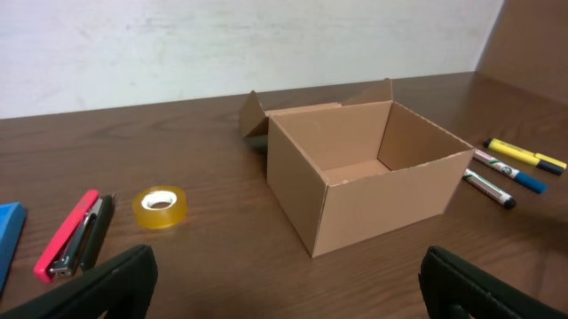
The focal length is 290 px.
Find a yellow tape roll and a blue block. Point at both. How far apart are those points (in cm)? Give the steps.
Yellow tape roll: pixel (154, 218), depth ~ 30.8 cm
Blue block: pixel (12, 211), depth ~ 29.0 cm
Gap in the image plane ~ 13.7 cm
Depth gap = 30.8 - 29.0 = 1.8 cm
Distance = sqrt(gap in the image plane**2 + depth gap**2) = sqrt(13.7**2 + 1.8**2) = 13.8 cm
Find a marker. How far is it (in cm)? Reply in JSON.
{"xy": [482, 156], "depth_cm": 47.0}
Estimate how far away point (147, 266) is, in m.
0.091
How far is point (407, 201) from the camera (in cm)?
30.8
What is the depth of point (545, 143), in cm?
55.3
